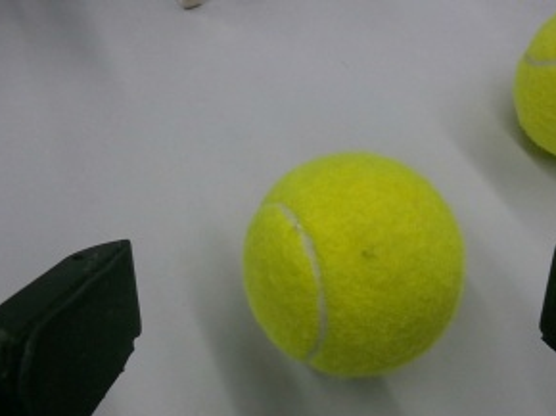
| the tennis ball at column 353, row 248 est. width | 0.058 metres. |
